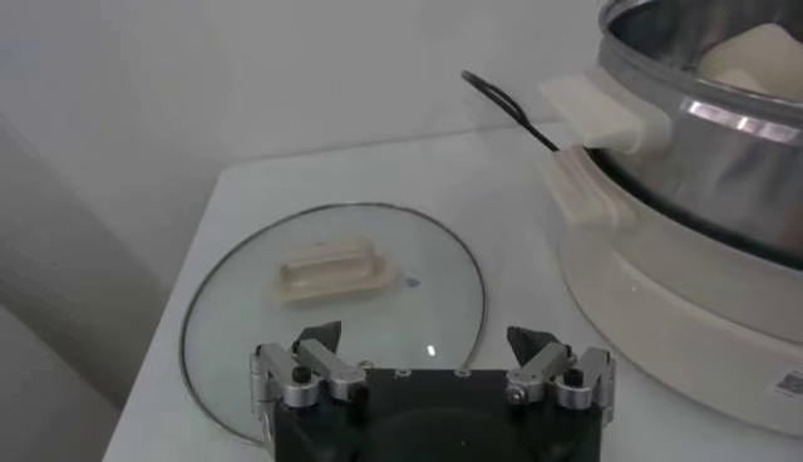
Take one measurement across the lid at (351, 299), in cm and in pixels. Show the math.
Actual span ≈ 28.2 cm
Endpoints: (182, 362), (471, 256)
Span in the image = sqrt((471 - 182)^2 + (362 - 256)^2) = 308 px
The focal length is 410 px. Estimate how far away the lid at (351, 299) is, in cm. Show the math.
Distance = focal length * actual span / span in the image = 410 * 28.2 / 308 = 37.5 cm
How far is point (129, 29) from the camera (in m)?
0.472
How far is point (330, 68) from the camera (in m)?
0.533
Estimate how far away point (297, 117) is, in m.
0.568
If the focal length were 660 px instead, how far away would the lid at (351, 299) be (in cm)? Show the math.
Distance = focal length * actual span / span in the image = 660 * 28.2 / 308 = 60.4 cm
